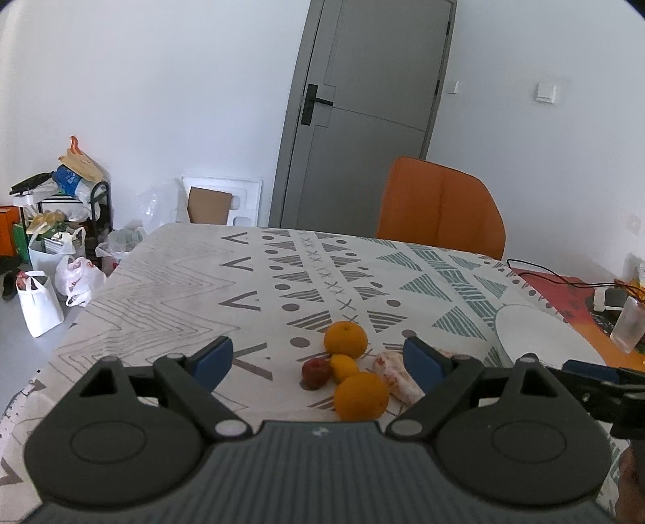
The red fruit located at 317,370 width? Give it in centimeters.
About 2.5 cm.
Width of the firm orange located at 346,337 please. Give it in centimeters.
About 3.9 cm.
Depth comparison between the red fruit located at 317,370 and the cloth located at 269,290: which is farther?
The cloth.
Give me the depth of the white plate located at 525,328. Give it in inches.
About 13.2 in.
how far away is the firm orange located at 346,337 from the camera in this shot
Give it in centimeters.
About 25.5 cm.
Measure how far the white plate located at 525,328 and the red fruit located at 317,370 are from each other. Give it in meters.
About 0.301 m.
